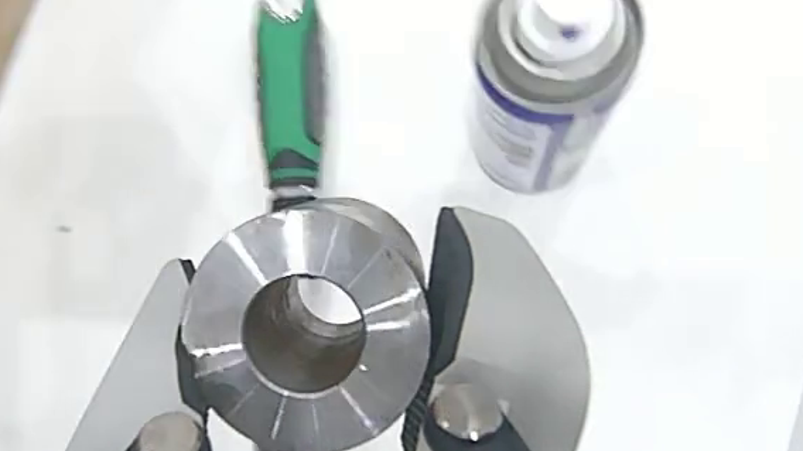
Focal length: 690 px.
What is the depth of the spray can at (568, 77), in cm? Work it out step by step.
Real size: about 4.1 cm
Endpoints: (474, 55), (626, 91)
Size in the image = sqrt((626 - 474)^2 + (91 - 55)^2) = 156 px
Distance from the camera = focal length * real size / size in the image = 690 * 4.1 / 156 = 18.1 cm
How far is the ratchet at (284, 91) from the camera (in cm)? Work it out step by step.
Real size: about 2.9 cm
Endpoints: (255, 92), (327, 90)
Size in the image = sqrt((327 - 255)^2 + (92 - 90)^2) = 72 px
Distance from the camera = focal length * real size / size in the image = 690 * 2.9 / 72 = 27.8 cm
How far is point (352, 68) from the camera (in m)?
0.291
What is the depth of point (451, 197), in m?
0.275
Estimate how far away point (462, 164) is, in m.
0.277
